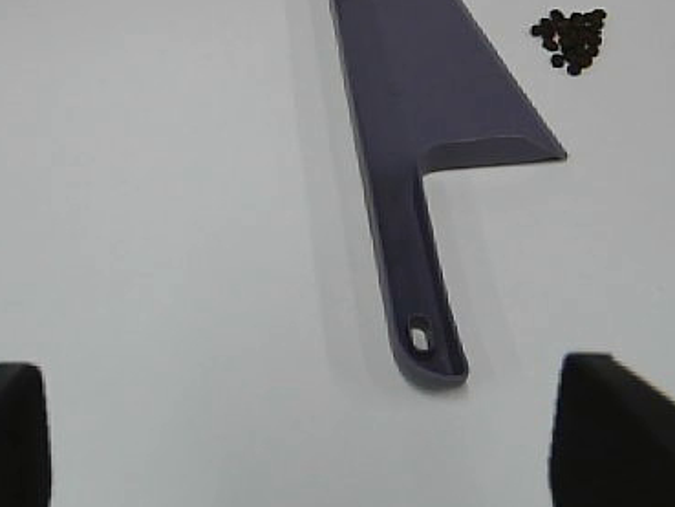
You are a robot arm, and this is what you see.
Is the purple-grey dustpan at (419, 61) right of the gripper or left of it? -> right
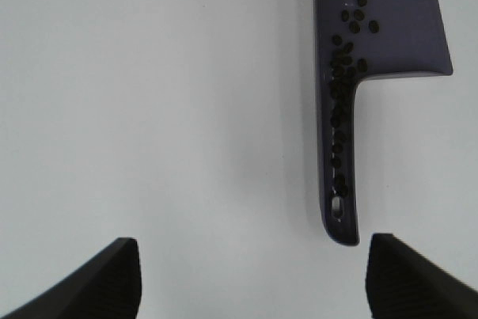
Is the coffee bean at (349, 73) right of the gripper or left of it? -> right
